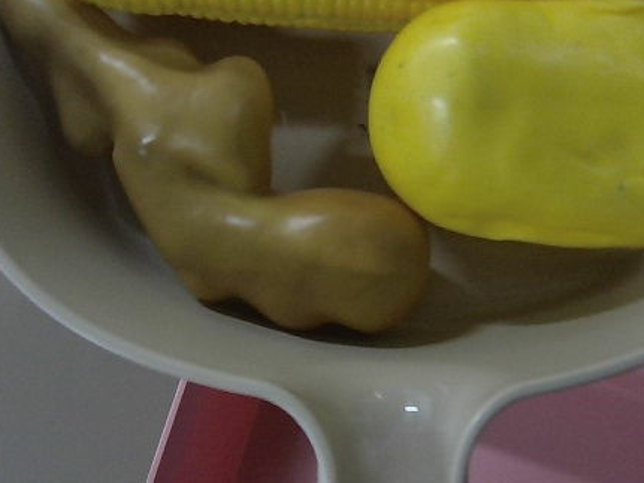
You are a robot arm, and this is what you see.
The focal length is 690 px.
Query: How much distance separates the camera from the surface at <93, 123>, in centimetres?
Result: I'd estimate 17.2 cm.
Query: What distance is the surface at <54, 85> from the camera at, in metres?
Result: It's roughly 0.177 m from the lens.
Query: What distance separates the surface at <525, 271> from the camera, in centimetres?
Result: Maybe 17.2 cm.
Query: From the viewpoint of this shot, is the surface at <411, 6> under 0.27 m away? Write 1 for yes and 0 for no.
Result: 1
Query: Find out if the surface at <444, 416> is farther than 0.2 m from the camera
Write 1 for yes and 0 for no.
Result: 0
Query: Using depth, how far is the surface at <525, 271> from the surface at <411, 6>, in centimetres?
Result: About 6.9 cm.
